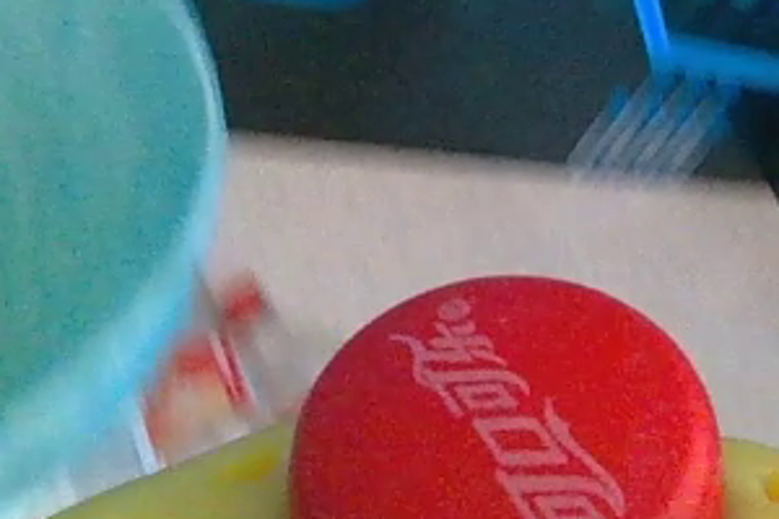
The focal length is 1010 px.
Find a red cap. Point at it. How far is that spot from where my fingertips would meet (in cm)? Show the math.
Where the fingertips would meet: at (522, 491), depth: about 9.3 cm
Red cap: at (505, 465), depth: about 6.5 cm
Forward = object depth - fingertip depth = 6.5 - 9.3 = -2.8 cm
Right of the fingertips: about -0.2 cm
Down from the fingertips: about -1.2 cm
Total distance = sqrt(forward^2 + right^2 + down^2) = sqrt((-2.8)^2 + (-0.2)^2 + (-1.2)^2) = 3.1 cm
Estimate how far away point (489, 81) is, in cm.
75.7
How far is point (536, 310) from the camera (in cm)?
7.5
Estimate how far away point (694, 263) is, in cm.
87.1
